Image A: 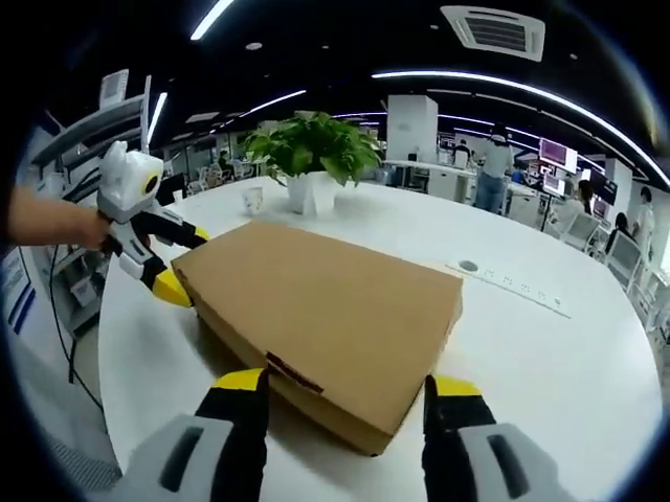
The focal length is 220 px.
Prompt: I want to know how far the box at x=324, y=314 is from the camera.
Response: Looks like 134 millimetres.

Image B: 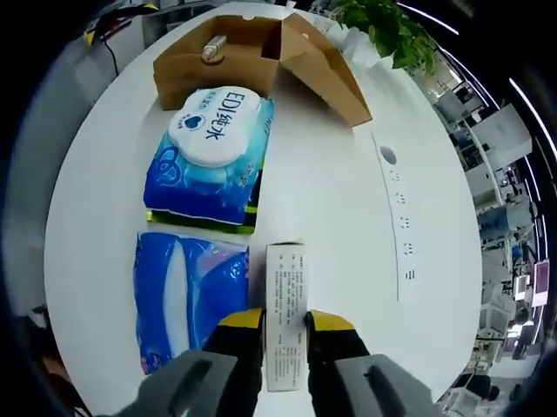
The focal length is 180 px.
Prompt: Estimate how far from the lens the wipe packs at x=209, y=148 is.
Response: About 120 millimetres.

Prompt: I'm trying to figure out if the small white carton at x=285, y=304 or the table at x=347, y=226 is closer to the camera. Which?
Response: It's the small white carton.

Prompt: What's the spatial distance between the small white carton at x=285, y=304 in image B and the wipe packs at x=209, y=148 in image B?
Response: My estimate is 124 millimetres.

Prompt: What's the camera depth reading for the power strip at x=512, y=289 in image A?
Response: Its depth is about 313 millimetres.

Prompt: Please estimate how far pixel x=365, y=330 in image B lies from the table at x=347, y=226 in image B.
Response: About 141 millimetres, straight-line.

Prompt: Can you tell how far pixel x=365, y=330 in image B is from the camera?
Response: Looks like 194 millimetres.

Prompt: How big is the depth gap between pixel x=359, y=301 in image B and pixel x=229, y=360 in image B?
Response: It's 147 millimetres farther away.

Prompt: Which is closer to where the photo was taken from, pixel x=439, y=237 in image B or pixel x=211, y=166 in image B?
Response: Pixel x=211, y=166 in image B, I think.

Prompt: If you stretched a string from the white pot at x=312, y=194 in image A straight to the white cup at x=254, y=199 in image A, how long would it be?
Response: That's roughly 195 millimetres.

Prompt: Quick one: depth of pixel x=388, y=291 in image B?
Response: 217 millimetres.

